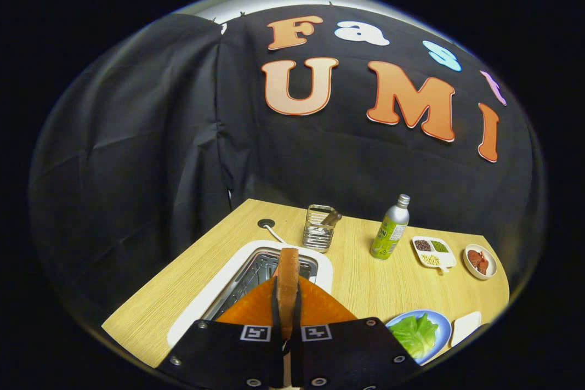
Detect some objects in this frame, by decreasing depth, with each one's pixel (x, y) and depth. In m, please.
orange letter: [277, 96]; 0.610 m
metal wire basket: [317, 236]; 0.427 m
green spray bottle: [394, 222]; 0.358 m

